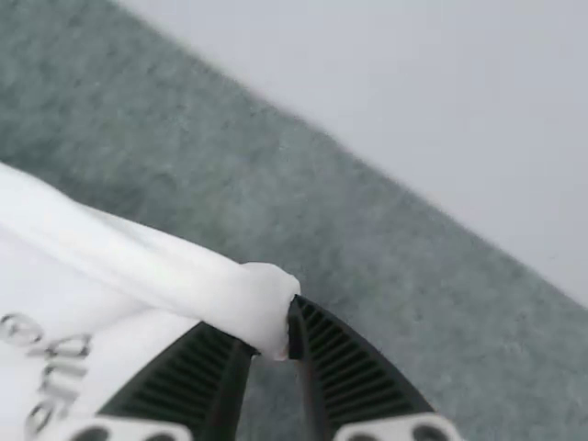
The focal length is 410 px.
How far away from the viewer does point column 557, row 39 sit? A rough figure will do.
21 cm
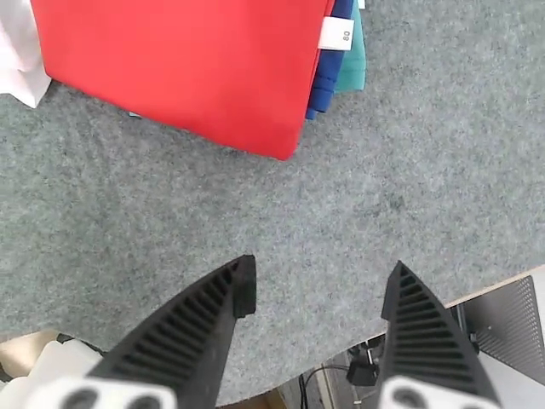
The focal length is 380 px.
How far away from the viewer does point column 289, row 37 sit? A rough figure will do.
19 cm
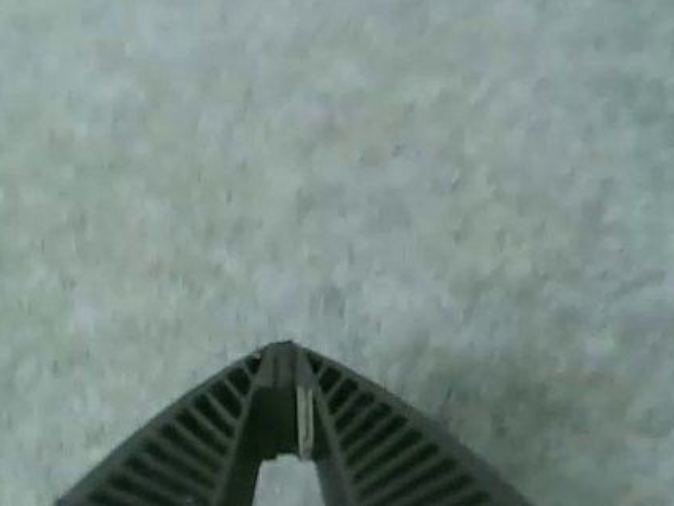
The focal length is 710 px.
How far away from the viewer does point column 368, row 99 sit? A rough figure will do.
34 cm
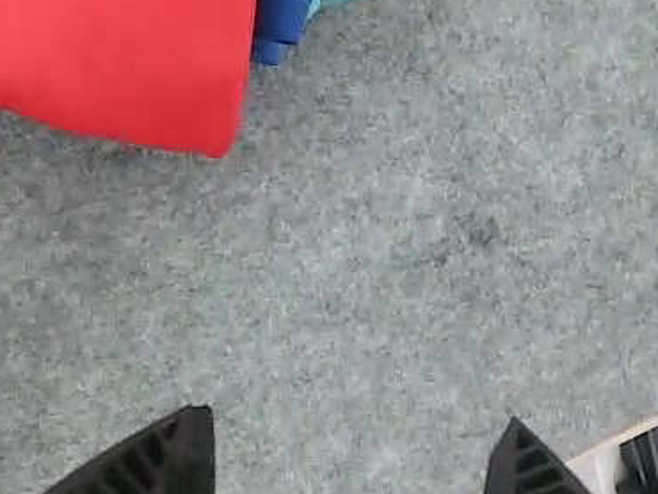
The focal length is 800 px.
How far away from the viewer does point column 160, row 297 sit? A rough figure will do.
27 cm
